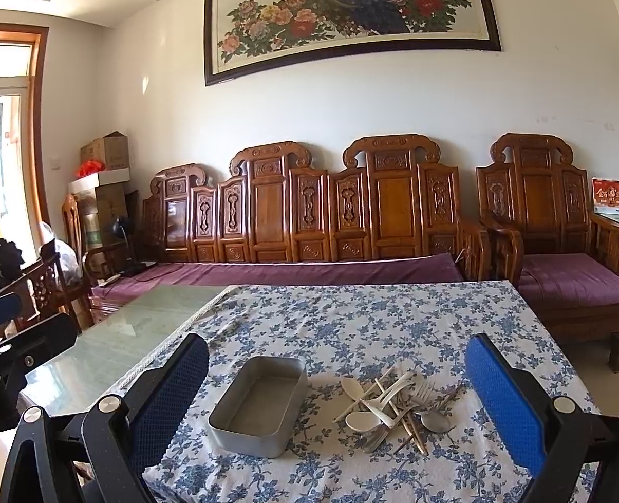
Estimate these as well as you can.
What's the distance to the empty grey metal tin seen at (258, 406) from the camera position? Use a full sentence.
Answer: The distance from the camera to the empty grey metal tin seen at (258, 406) is 0.53 metres.
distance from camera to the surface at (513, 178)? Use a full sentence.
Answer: The surface at (513, 178) appears at a camera distance of 1.39 metres.
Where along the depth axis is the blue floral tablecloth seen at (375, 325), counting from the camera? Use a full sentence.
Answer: The distance from the camera to the blue floral tablecloth seen at (375, 325) is 0.77 metres.
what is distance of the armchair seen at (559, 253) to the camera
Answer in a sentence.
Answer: The camera's distance to the armchair seen at (559, 253) comes out to 1.30 metres.
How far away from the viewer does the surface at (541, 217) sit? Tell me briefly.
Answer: The depth of the surface at (541, 217) is 1.34 metres.
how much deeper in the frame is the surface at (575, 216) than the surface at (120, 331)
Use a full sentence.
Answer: The offset in depth of the surface at (575, 216) relative to the surface at (120, 331) is 0.40 metres.
